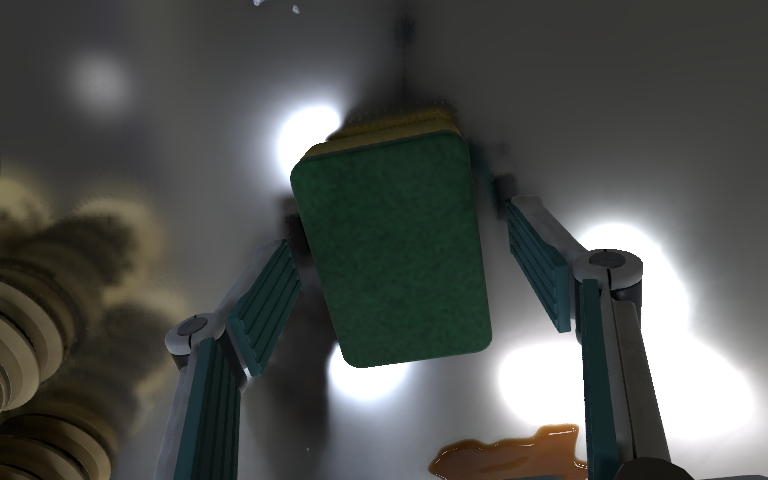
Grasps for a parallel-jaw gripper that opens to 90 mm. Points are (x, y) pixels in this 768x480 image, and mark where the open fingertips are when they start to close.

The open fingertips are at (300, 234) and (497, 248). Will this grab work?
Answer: Yes

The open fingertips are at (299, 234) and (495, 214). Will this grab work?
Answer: Yes

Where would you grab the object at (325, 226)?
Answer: [[303, 255], [499, 222]]

